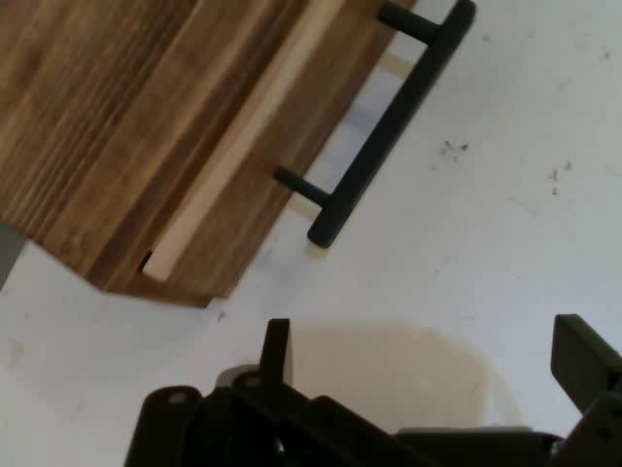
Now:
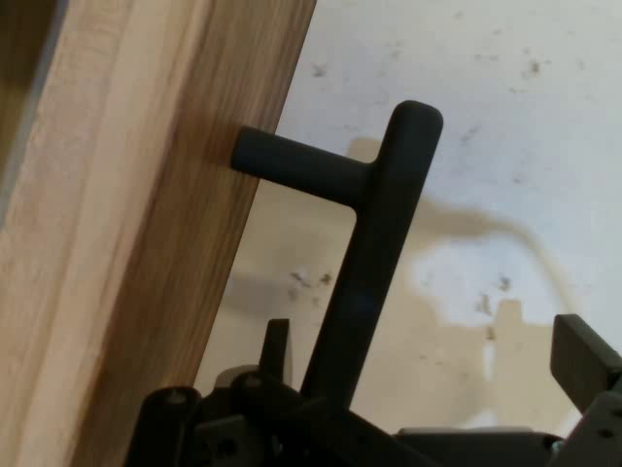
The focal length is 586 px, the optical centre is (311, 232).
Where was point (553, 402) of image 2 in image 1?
[583, 233]
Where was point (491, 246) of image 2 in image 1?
[564, 144]
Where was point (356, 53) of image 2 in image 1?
[508, 32]
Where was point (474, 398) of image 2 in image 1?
[537, 224]
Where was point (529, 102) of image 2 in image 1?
[601, 71]
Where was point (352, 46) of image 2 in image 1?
[507, 28]
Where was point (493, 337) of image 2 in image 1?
[555, 193]
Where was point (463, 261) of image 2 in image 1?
[546, 149]
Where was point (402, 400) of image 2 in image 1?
[494, 219]
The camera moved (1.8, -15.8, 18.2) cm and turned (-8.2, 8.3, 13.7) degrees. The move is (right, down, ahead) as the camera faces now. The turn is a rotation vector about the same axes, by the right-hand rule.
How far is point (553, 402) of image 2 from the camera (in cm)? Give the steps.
In image 1: (583, 233)
Lens distortion: small
Without the rotation = (583, 233) rotated by (8.2, -8.3, -13.7) degrees = (473, 99)
Parallax in y = 99 - 402 = -303 px
Pixels from centre = 99 - 232 = -133 px
Depth = (focal length * move down - pixels from centre * move ahead) / parallax = (586 * (-15.8) - (-133) * 18.2) / (-303) = (-9258.8 - (-2420.6)) / (-303) = -6838.2 / (-303) = 22.6 cm
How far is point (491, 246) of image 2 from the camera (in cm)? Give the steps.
In image 1: (564, 144)
Lens distortion: small
Without the rotation = (564, 144) rotated by (8.2, -8.3, -13.7) degrees = (440, 15)
Parallax in y = 15 - 246 = -231 px
Pixels from centre = 15 - 232 = -217 px
Depth = (focal length * move down - pixels from centre * move ahead) / parallax = (586 * (-15.8) - (-217) * 18.2) / (-231) = (-9258.8 - (-3949.4)) / (-231) = -5309.4 / (-231) = 23.0 cm
